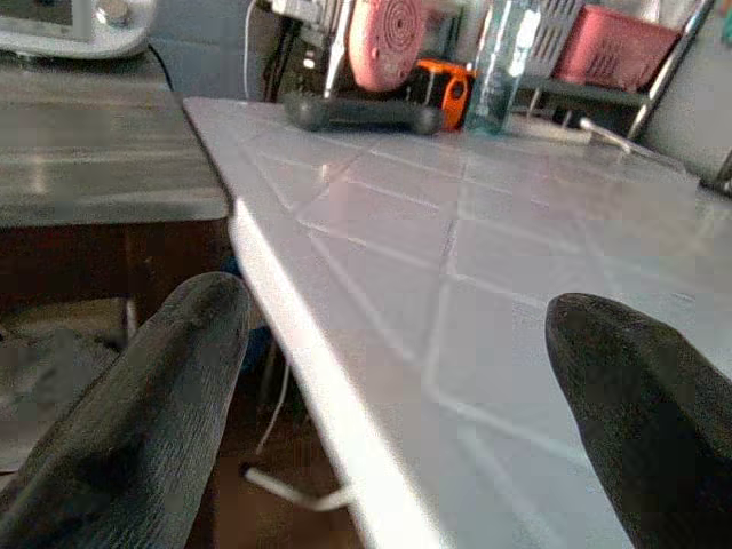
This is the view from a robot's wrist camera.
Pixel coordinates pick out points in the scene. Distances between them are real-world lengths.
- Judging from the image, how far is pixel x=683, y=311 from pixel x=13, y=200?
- A straight line from pixel x=683, y=311 to pixel x=13, y=200 would be 411 mm long.
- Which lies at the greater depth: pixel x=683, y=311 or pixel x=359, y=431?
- Out of pixel x=683, y=311 and pixel x=359, y=431, the one further from the camera is pixel x=683, y=311.
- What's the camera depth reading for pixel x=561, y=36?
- Pixel x=561, y=36 lies at roughly 778 mm from the camera.
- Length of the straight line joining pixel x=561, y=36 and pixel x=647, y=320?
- A straight line from pixel x=561, y=36 to pixel x=647, y=320 would be 853 mm long.
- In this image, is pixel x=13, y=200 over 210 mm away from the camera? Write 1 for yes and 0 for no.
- 1
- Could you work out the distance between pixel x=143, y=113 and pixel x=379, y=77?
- Measured point to point, pixel x=143, y=113 and pixel x=379, y=77 are 291 mm apart.
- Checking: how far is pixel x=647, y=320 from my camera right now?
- The estimated depth of pixel x=647, y=320 from the camera is 82 mm.
